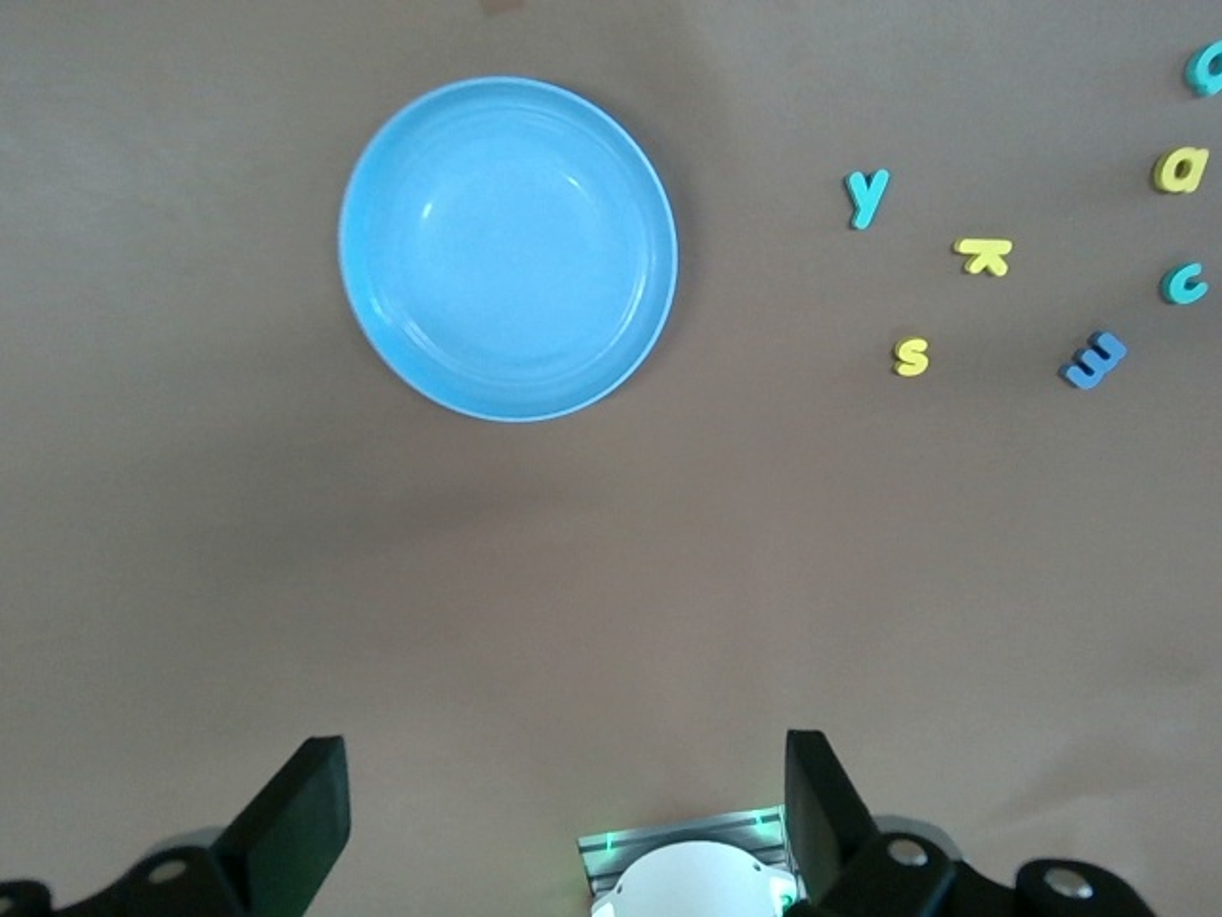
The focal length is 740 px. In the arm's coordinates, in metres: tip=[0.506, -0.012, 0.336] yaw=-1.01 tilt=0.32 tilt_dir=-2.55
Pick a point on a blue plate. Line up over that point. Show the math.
Blue plate: at (510, 247)
Spot straight below the gripper: (591, 353)
Error right in the image ≈ -0.047 m
Error up in the image ≈ 0.066 m
Image right, in the arm's axes = (cos(yaw), sin(yaw)) = (cos(-1.01), sin(-1.01)) = (0.532, -0.847)
Image up, in the arm's axes = (-sin(yaw), cos(yaw)) = (0.847, 0.532)
Move = error right × image right + error up × image up = -0.047 × (0.532, -0.847) + 0.066 × (0.847, 0.532) = (0.031, 0.075) m
Goal = tip + move = (0.506, -0.012) + (0.031, 0.075) = (0.537, 0.063) m
Distance to move = √(0.031² + 0.075²) = 0.081 m
Already lined up (within 0.02 m)? 0.081 ≥ 0.02, so no
